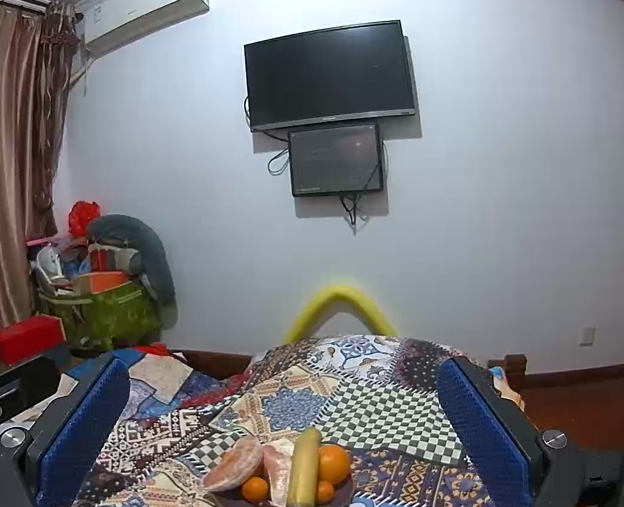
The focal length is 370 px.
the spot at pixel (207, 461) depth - 0.477 m
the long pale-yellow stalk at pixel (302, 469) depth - 0.398 m
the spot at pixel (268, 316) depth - 1.771 m
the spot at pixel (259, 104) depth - 1.534 m
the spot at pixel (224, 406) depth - 0.628 m
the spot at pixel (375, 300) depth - 1.636 m
